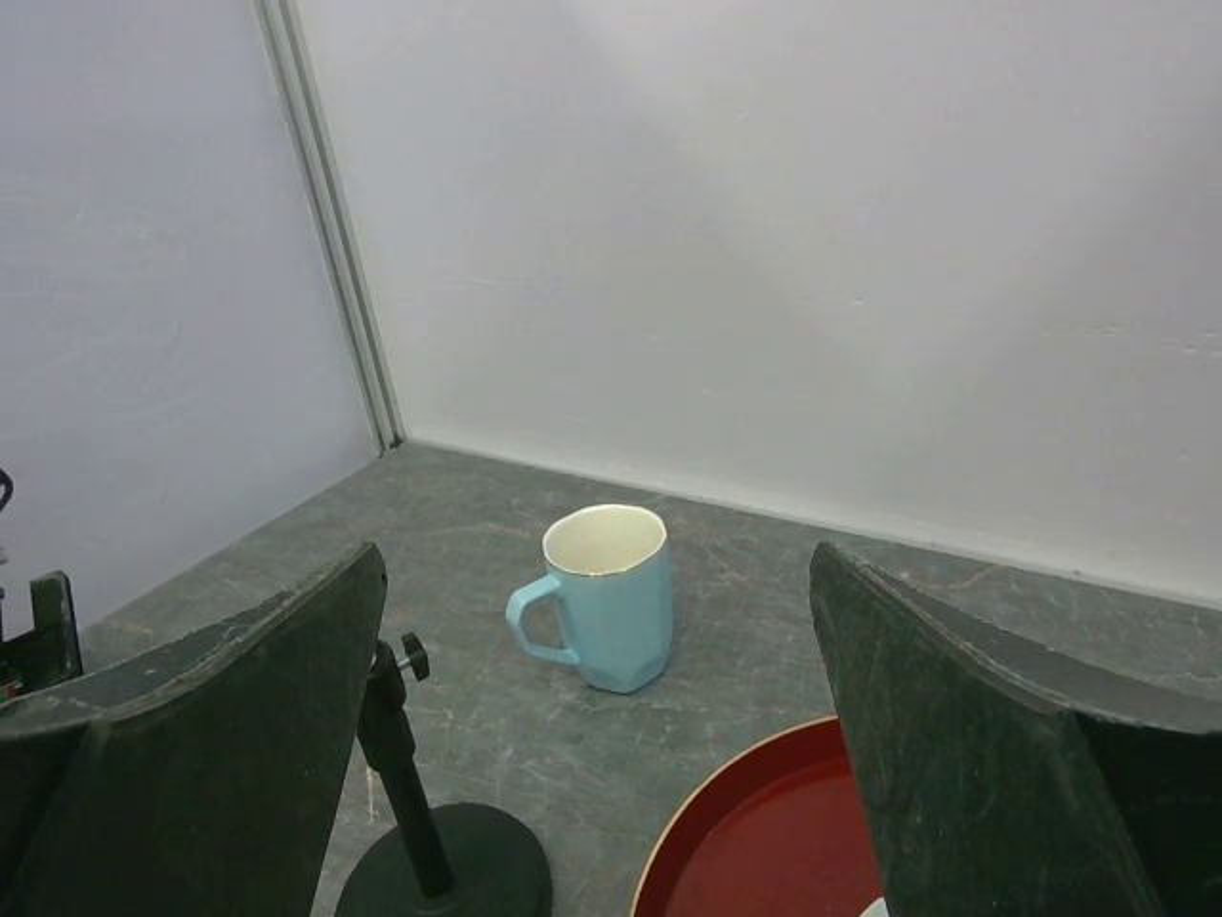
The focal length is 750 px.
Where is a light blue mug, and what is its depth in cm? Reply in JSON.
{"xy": [604, 553], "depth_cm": 52.4}
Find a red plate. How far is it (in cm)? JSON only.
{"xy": [770, 841], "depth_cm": 40.0}
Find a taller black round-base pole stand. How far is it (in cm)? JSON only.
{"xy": [455, 860], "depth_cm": 39.5}
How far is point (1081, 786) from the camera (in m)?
0.065
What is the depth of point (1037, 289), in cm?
53.1
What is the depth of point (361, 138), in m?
0.814
